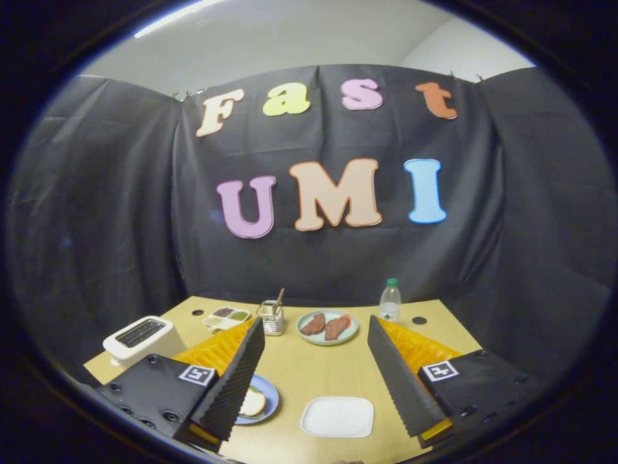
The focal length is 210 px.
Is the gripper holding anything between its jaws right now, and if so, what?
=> No, it's holding nothing
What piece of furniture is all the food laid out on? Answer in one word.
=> Table
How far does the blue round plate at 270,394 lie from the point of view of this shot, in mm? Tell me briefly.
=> 328 millimetres.
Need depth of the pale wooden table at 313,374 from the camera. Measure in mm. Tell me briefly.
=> Roughly 423 millimetres.
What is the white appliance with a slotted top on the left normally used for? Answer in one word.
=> Toasting
